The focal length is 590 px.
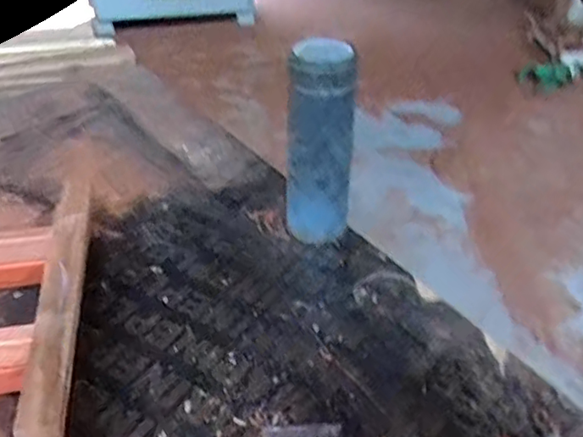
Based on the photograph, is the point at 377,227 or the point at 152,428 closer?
the point at 152,428

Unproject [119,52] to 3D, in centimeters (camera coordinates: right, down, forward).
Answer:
(-30.6, -29.5, 104.6)

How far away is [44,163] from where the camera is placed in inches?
31.03

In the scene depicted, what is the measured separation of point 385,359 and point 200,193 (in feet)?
1.081

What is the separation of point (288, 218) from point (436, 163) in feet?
5.573

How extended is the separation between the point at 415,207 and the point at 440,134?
458 mm

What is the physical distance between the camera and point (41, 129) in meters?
0.863

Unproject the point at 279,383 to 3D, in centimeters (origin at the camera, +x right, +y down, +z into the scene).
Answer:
(-1.1, 14.2, 50.8)

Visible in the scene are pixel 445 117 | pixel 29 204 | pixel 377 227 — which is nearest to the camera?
pixel 29 204

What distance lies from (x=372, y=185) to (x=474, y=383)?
1317mm

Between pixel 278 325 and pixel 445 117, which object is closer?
pixel 278 325

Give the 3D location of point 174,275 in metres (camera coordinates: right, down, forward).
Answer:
(-0.123, 0.060, 0.617)

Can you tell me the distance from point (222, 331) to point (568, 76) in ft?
7.067

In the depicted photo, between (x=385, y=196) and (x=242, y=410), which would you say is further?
(x=385, y=196)

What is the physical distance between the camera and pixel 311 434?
1.517ft

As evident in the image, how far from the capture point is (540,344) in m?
1.406

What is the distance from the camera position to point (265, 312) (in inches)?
22.65

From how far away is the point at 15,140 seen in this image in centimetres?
83.7

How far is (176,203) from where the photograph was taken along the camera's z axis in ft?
2.359

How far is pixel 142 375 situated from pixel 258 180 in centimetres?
31.3

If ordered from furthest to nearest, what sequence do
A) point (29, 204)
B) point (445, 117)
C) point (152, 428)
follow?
point (445, 117), point (29, 204), point (152, 428)

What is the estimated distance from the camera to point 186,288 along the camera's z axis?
1.968ft

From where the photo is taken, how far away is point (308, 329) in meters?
0.556
